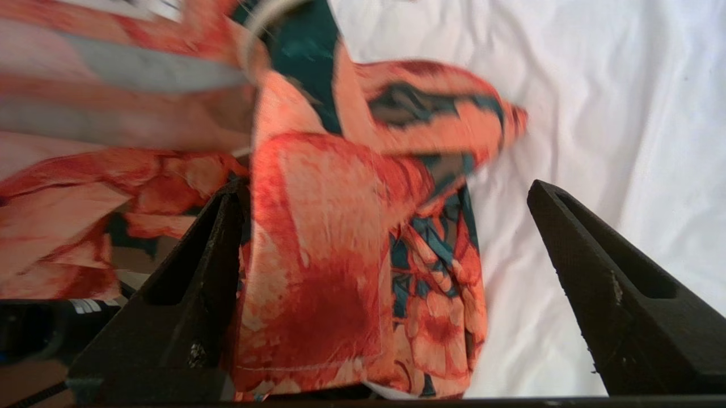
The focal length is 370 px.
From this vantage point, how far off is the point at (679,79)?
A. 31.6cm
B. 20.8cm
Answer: A.
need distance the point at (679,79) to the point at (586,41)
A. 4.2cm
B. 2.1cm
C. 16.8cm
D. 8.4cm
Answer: D.
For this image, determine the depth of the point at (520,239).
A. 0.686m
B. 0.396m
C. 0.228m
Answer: B.
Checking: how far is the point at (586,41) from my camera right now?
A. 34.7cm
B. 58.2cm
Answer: A.
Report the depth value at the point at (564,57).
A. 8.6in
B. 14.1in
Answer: B.
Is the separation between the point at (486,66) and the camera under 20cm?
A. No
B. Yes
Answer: A.
